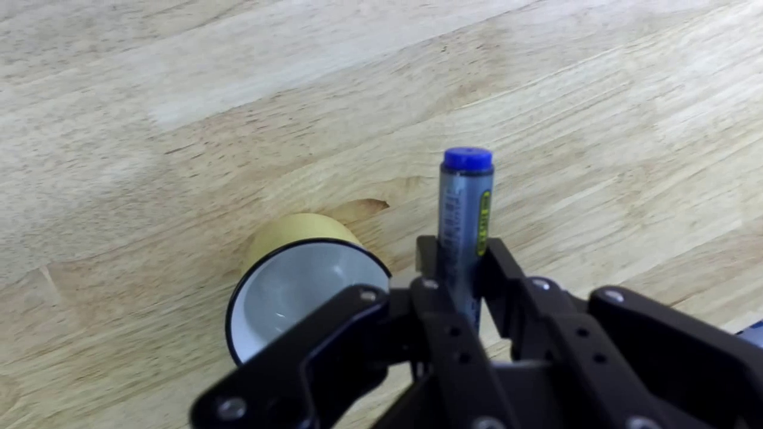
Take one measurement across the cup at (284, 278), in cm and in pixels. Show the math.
Physical size ≈ 7.5 cm
Edges: (228, 307), (358, 240)
Apparent size = √((358 − 228)² + (307 − 240)²) = 146 px
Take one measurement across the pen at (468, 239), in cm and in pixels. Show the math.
Physical size ≈ 1.7 cm
Edges: (438, 237), (486, 241)
Apparent size = √((486 − 438)² + (241 − 237)²) = 48 px
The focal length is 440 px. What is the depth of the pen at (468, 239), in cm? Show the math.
Depth = focal length × physical size ÷ apparent size = 440 × 1.7 ÷ 48 = 15.6 cm
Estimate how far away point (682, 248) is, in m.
0.415
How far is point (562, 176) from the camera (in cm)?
36.0
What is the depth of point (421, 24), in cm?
30.1
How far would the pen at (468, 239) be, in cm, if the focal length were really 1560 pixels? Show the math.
Depth = focal length × physical size ÷ apparent size = 1560 × 1.7 ÷ 48 = 55.2 cm
